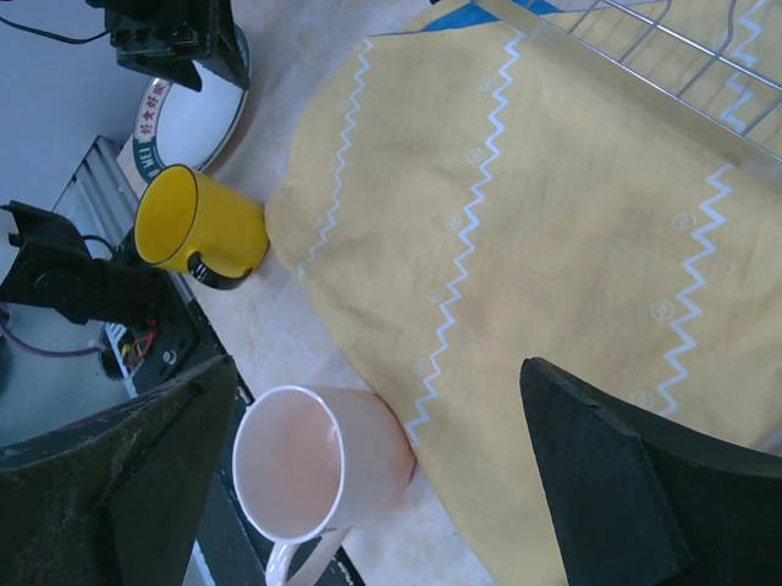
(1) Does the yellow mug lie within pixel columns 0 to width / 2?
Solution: yes
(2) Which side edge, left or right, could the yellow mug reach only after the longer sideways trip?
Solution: right
